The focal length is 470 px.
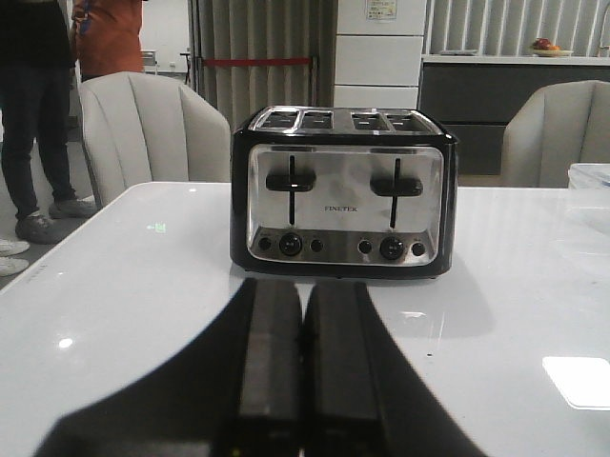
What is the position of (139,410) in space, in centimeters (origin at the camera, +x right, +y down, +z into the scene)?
(-2.3, 2.8, 6.5)

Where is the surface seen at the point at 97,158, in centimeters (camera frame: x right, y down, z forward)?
(-59.5, -14.0, 134.5)

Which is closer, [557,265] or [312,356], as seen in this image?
[312,356]

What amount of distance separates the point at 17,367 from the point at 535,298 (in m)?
0.518

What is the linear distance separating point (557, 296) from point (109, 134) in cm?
126.2

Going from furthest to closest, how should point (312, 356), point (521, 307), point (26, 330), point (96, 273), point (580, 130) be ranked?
1. point (580, 130)
2. point (96, 273)
3. point (521, 307)
4. point (26, 330)
5. point (312, 356)

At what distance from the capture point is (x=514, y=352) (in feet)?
1.413

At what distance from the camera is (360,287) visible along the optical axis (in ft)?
0.377

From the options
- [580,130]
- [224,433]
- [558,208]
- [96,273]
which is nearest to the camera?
[224,433]

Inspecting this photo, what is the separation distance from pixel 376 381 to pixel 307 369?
13 mm

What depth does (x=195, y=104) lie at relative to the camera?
1.599 m

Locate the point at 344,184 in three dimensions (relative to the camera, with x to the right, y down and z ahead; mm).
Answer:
(43, -26, 518)

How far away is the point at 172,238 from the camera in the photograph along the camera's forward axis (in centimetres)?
66.8

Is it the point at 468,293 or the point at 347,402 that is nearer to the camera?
the point at 347,402

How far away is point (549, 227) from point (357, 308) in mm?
726

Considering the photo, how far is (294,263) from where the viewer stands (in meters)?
0.536

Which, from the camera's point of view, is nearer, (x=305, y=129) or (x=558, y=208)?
(x=305, y=129)

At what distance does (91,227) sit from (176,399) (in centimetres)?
70.0

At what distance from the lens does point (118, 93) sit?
56.83 inches

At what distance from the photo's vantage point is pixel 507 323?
1.563 ft

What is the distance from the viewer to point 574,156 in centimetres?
162.7

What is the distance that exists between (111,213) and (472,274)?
55.4 cm

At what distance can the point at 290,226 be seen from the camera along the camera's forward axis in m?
0.537
